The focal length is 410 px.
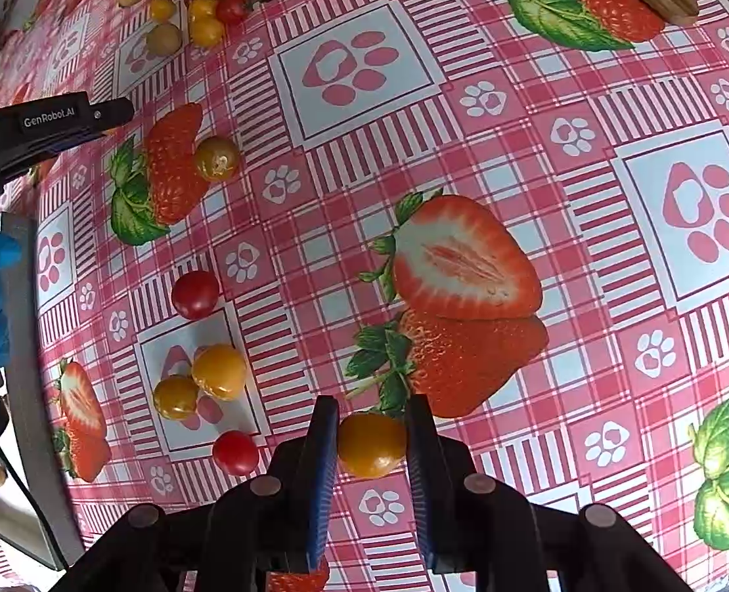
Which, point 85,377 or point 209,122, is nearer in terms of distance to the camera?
point 209,122

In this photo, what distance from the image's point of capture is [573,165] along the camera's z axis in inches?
5.60

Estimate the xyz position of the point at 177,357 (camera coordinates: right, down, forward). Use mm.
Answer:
(-97, 31, 192)

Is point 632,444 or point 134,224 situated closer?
point 632,444

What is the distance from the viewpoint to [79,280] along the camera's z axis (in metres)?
0.23

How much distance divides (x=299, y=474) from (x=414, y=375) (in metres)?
0.09

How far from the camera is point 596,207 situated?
139 millimetres

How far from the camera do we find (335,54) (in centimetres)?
17.7

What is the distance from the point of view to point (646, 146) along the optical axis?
0.13 m

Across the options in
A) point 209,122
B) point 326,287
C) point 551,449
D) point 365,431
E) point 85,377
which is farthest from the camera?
point 85,377

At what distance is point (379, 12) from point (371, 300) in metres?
0.15

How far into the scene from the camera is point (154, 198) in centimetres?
20.5

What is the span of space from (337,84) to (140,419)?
20.9cm

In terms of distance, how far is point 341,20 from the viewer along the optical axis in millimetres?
178

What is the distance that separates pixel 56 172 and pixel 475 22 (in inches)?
12.46

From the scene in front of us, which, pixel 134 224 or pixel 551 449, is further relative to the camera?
pixel 134 224

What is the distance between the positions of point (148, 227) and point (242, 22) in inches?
5.40

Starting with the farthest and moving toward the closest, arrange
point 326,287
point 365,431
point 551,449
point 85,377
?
point 85,377 → point 326,287 → point 551,449 → point 365,431

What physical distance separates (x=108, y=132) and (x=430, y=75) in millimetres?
219

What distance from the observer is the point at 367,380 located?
16.2 centimetres

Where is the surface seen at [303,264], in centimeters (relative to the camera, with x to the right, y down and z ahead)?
(-2.6, -1.4, 17.4)

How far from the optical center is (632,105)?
134mm

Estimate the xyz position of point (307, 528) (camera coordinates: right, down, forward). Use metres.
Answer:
(-0.011, 0.042, 0.065)
